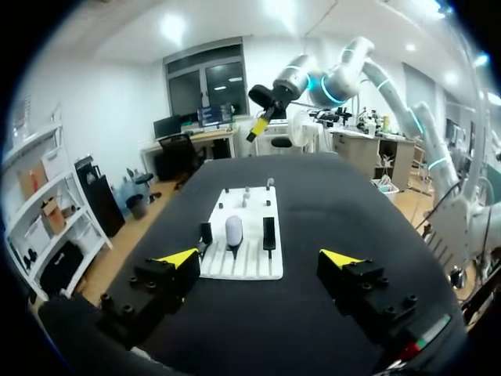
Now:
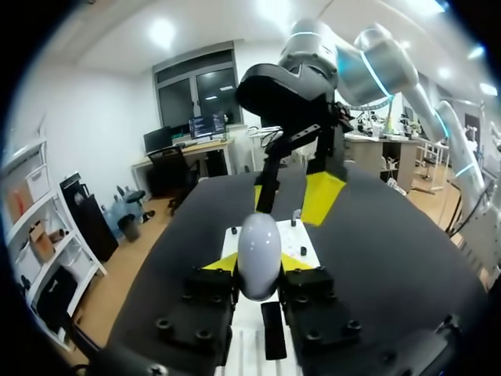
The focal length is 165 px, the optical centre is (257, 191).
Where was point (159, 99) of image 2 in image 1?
[169, 88]
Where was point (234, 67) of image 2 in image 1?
[242, 61]
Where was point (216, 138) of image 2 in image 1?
[222, 127]
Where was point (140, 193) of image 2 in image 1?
[148, 175]
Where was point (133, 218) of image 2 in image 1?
[141, 198]
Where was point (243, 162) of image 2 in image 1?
[247, 151]
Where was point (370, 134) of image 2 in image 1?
[367, 131]
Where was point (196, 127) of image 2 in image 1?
[204, 116]
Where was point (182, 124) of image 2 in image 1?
[190, 113]
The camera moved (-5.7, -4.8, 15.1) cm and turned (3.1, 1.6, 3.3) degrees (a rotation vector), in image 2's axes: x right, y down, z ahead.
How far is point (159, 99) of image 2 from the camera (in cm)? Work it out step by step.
In image 1: (169, 88)
Lens distortion: too large to triangulate
Depth by eye ≈ 249.5 cm
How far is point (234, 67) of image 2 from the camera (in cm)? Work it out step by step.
In image 1: (242, 61)
Lens distortion: too large to triangulate
Depth by eye ≈ 227.1 cm
